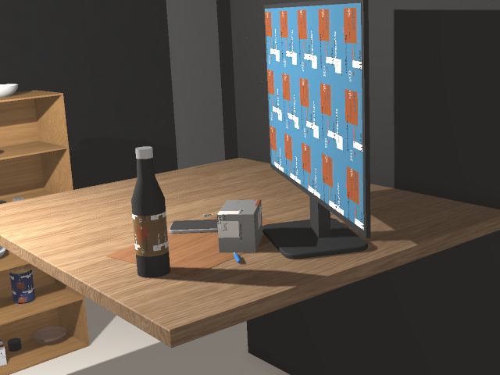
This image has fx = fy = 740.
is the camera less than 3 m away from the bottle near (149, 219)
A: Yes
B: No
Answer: A
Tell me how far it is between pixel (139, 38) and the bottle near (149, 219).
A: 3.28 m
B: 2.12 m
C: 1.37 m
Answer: A
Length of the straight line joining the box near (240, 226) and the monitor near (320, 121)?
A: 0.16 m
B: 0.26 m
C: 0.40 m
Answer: B
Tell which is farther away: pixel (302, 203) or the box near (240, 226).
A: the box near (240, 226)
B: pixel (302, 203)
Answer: B
